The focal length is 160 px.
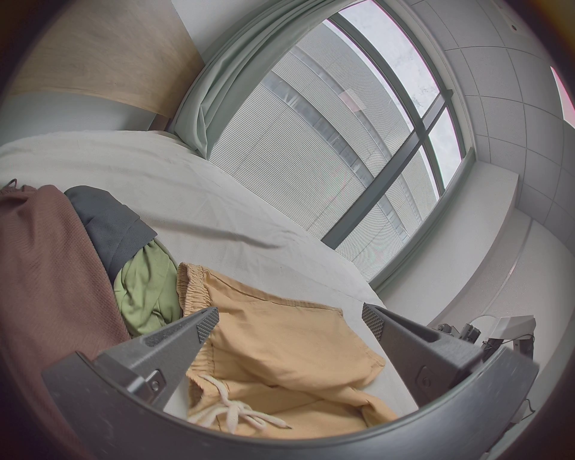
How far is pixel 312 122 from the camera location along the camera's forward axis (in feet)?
3.17

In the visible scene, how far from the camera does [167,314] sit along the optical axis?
0.411ft

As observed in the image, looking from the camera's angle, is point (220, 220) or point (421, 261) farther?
point (421, 261)

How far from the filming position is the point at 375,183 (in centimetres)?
128.8

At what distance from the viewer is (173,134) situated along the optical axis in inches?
27.77

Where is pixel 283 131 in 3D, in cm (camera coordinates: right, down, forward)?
(-2.6, -68.3, 95.4)

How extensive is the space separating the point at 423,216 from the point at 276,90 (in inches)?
82.51

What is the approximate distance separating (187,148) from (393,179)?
1.63 meters

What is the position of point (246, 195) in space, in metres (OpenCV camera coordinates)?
(-0.225, -0.194, 0.819)

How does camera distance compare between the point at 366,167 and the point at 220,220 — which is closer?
the point at 220,220

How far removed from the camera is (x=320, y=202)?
1273 millimetres

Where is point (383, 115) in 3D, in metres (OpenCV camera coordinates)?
(0.855, -1.017, 1.031)

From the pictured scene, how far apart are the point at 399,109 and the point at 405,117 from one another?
0.12m

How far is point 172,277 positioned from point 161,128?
1024mm

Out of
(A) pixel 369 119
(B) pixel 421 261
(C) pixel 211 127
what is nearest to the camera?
(C) pixel 211 127

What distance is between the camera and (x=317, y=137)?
1.03m

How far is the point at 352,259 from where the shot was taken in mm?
1563

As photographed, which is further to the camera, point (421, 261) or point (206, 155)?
point (421, 261)

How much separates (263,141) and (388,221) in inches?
56.33

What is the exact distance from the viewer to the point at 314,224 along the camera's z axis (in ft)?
4.46

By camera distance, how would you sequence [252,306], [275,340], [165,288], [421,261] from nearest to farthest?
[165,288], [275,340], [252,306], [421,261]

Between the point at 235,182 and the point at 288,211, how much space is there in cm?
50.0

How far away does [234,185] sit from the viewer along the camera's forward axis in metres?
0.81
